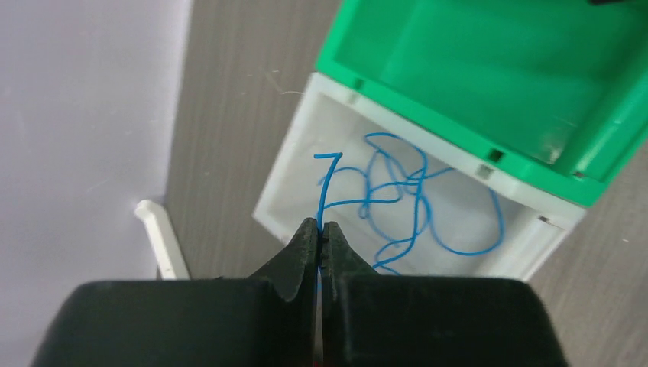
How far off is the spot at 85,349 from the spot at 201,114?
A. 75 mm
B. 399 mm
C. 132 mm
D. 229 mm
B.
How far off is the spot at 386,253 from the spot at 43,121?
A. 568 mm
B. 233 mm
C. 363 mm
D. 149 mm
C.
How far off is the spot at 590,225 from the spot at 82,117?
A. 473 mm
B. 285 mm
A.
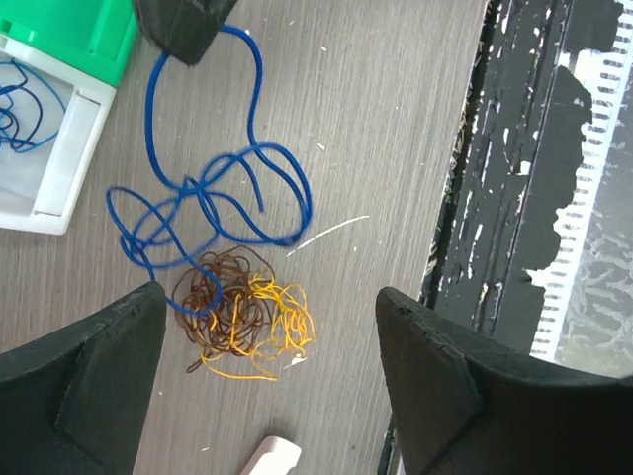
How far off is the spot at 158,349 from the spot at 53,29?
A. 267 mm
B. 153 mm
A.
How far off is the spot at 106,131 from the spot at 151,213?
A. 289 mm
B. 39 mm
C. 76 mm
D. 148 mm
C.
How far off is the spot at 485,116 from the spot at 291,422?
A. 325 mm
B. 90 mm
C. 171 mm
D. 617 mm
A.
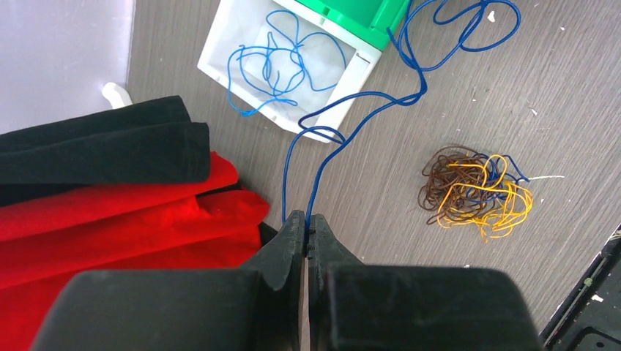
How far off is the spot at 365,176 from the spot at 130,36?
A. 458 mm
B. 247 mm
A.
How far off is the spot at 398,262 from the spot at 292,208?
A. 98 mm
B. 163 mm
B.
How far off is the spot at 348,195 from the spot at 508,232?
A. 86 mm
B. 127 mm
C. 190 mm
C.
